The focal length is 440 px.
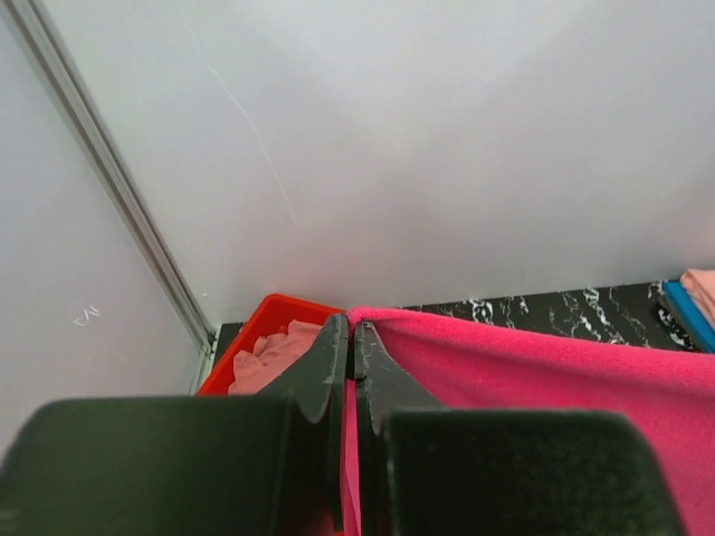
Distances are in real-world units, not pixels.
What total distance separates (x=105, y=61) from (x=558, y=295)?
0.814m

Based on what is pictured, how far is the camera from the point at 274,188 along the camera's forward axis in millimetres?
652

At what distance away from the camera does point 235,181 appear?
64.0cm

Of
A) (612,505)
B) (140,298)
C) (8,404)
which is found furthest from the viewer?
(140,298)

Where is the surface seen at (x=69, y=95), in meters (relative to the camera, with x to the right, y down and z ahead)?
(-0.352, -0.215, 0.525)

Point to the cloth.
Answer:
(536, 374)

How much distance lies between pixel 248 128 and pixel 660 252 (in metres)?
0.743

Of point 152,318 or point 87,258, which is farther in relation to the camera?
point 152,318

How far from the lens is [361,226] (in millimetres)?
710

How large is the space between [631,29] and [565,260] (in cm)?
38.4

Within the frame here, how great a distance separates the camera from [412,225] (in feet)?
2.340

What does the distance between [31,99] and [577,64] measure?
2.132 feet

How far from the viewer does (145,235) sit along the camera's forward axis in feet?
2.208

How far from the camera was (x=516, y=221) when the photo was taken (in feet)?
2.354

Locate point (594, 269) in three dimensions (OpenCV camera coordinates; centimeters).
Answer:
(44.0, -0.5, 80.8)

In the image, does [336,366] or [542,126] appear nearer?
[336,366]

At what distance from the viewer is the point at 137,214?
0.651 meters

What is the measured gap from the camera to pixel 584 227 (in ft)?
2.409
